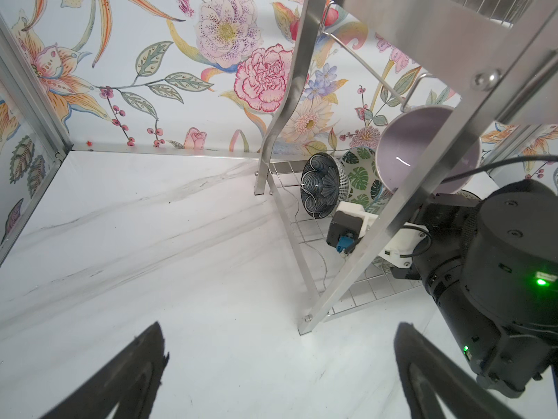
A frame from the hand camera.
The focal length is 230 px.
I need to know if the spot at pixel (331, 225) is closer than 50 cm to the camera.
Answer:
Yes
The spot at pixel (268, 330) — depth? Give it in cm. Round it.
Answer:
About 35 cm
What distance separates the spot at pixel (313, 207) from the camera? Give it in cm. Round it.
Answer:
About 46 cm
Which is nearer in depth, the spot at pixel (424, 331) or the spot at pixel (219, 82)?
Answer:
The spot at pixel (424, 331)
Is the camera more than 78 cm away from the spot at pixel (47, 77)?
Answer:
No
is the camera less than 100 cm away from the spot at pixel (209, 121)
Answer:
Yes
